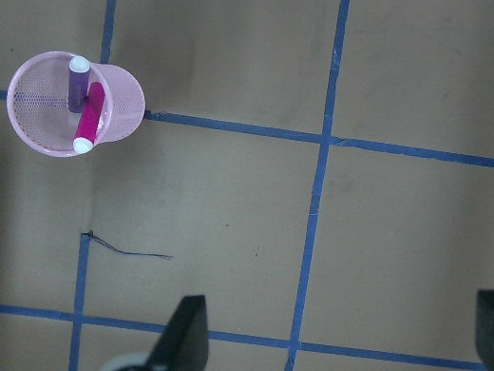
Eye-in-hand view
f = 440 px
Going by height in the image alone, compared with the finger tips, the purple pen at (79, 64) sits higher.
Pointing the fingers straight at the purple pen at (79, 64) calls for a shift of 20 cm to the left and 10 cm up.
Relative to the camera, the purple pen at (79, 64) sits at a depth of 36 cm.
